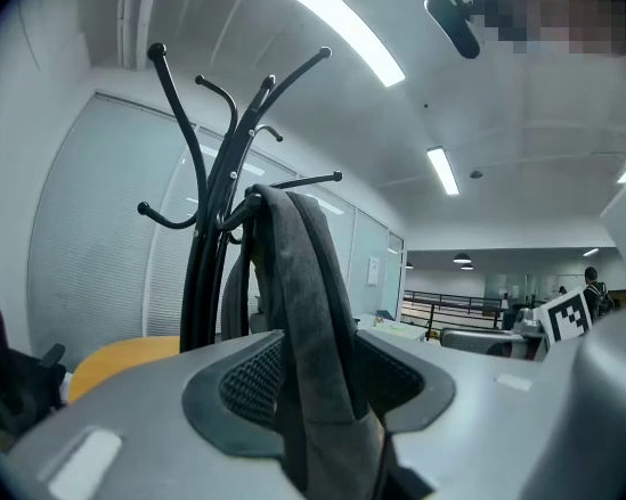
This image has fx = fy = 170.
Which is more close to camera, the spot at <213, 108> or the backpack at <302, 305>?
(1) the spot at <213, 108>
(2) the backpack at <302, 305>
(2)
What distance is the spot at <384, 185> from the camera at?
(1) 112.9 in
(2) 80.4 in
(1)
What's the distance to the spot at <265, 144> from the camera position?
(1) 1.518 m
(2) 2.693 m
(1)
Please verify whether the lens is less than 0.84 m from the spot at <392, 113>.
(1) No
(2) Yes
(1)
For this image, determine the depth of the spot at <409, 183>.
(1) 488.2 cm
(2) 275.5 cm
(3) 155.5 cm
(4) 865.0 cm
(2)
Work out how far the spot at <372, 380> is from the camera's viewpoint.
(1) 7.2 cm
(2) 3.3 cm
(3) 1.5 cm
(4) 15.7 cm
(1)
